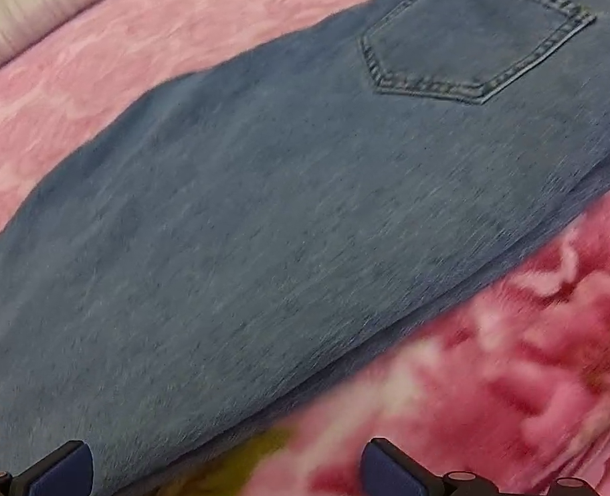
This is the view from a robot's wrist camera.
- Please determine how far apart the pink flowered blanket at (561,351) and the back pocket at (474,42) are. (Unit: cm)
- They're about 17.6 centimetres apart.
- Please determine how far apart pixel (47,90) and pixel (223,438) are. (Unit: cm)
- They're about 54.4 centimetres apart.
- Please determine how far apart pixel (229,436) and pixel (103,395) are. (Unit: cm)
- They're about 5.7 centimetres apart.
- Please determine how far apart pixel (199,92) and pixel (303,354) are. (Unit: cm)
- They're about 20.6 centimetres apart.
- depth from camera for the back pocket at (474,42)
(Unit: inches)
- 9.9 inches or so.
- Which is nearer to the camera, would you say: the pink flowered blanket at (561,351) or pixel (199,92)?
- That would be the pink flowered blanket at (561,351).
